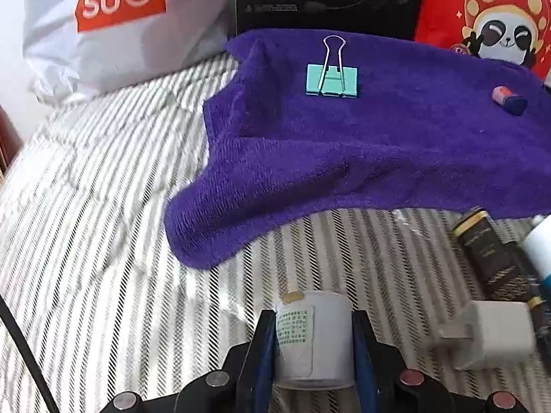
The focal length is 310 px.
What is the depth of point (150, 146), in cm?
19.4
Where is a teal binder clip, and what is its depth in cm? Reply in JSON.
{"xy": [332, 78], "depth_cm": 22.6}
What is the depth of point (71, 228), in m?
0.147
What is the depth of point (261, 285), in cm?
13.8
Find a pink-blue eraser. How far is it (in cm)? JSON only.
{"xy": [508, 100], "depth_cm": 25.4}
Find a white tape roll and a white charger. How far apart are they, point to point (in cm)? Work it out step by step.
White tape roll: at (316, 345), depth ≈ 9.6 cm
White charger: at (495, 335), depth ≈ 10.2 cm
Difference across the image ≈ 7.1 cm
Depth difference = 10.2 − 9.6 = 0.6 cm
Distance = √(difference across the image² + depth difference²) = √(7.1² + 0.6²) = 7.1 cm
